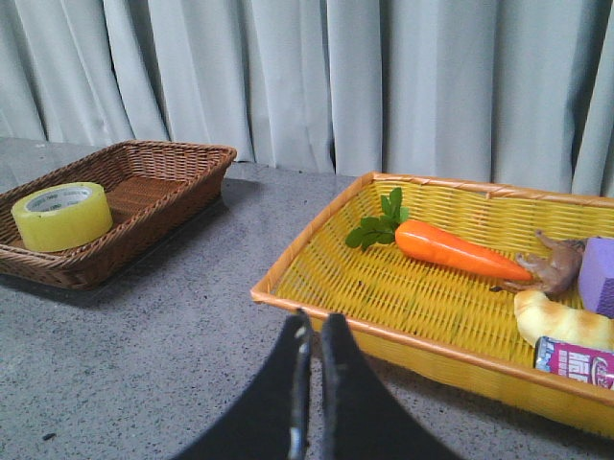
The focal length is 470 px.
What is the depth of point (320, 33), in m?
0.665
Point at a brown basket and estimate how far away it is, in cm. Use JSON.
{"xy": [156, 182], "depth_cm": 78.5}
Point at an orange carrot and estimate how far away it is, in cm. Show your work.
Position in the image: (423, 241)
Endpoints: (396, 232), (531, 277)
Span in the image = sqrt((531 - 396)**2 + (277 - 232)**2) = 142 px
True span ~ 14.1 cm
Distance from the camera = focal length * true span / span in the image = 470 * 14.1 / 142 = 46.7 cm
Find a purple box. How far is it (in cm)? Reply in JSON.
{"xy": [596, 278], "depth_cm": 40.3}
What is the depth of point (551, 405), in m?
0.306
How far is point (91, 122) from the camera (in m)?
0.984
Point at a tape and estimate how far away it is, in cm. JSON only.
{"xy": [64, 216], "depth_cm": 58.3}
